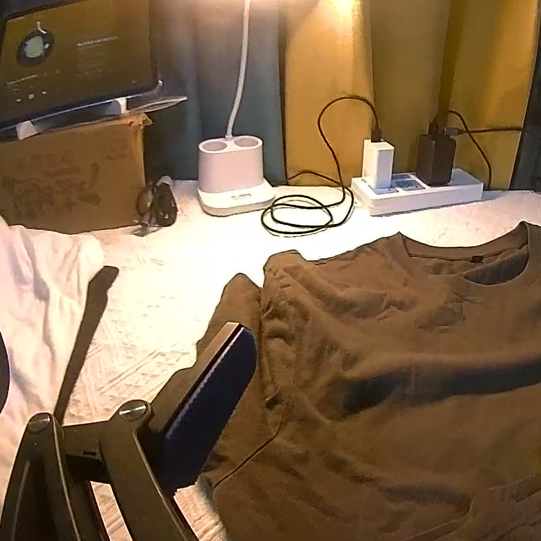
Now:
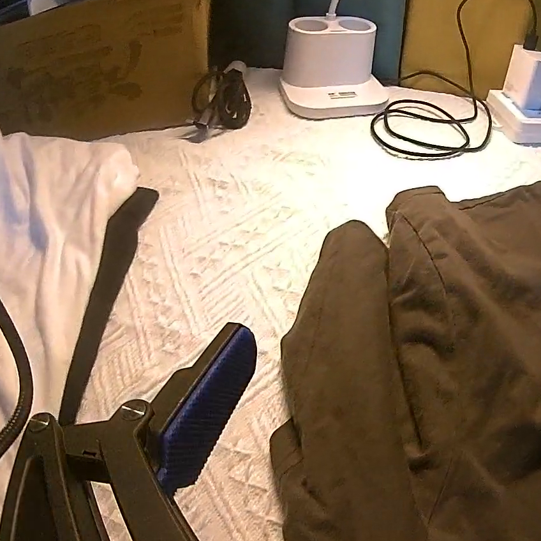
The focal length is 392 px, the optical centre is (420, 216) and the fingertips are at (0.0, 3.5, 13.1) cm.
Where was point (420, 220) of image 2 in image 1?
[277, 268]
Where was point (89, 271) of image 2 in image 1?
[79, 312]
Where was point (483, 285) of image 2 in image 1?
[319, 303]
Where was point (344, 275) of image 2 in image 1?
[232, 304]
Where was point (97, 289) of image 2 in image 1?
[84, 323]
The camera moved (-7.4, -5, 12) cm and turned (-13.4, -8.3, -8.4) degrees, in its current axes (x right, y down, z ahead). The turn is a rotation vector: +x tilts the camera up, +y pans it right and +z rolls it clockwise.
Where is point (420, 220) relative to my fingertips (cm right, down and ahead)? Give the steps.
Same point in image 1: (277, 268)
Lens distortion: too large to triangulate
Estimated depth: about 22.4 cm
Right of the camera = (x - centre x) * depth / focal length = (420 - 420) * 22.4 / 392 = 0.0 cm
Down from the camera = (y - centre y) * depth / focal length = (220 - 216) * 22.4 / 392 = 0.2 cm
Offset = (right, down, depth) - fingertips = (0.0, 0.2, 22.4) - (0.0, 3.5, 13.1) = (0.0, -3.3, 9.3) cm
Between the fingers? no
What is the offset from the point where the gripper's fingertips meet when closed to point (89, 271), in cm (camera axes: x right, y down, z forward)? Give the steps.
Same point in image 1: (79, 312)
Lens distortion: too large to triangulate
Estimated depth: about 15.7 cm
Right of the camera: about -18.2 cm
Down from the camera: about 3.0 cm
Offset = (right, down, depth) - fingertips = (-18.2, 3.0, 15.7) - (0.0, 3.5, 13.1) = (-18.2, -0.5, 2.6) cm
Between the fingers? no
